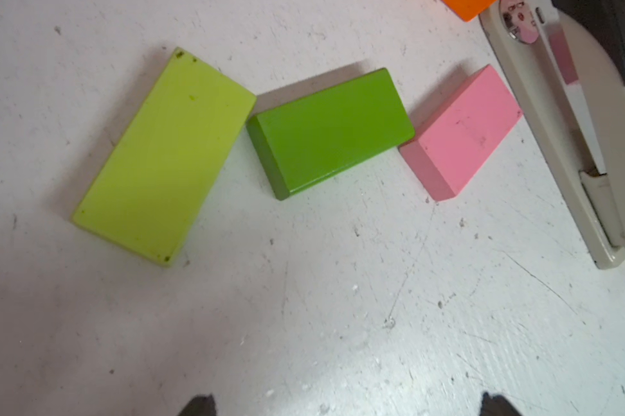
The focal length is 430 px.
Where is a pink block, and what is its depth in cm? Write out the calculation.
Position in the image: (447, 153)
Endpoints: (438, 108), (488, 157)
Apparent span = sqrt((488 - 438)^2 + (157 - 108)^2) = 70 px
Physical span: about 3.0 cm
Distance = focal length * physical span / apparent span = 430 * 3.0 / 70 = 18.4 cm
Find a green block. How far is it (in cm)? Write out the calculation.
Position in the image: (147, 192)
Endpoints: (119, 244), (222, 75)
Apparent span = sqrt((222 - 119)^2 + (244 - 75)^2) = 198 px
Physical span: about 5.8 cm
Distance = focal length * physical span / apparent span = 430 * 5.8 / 198 = 12.6 cm
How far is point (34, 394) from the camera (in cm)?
11.9
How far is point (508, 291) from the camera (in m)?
0.198
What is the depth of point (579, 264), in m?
0.222
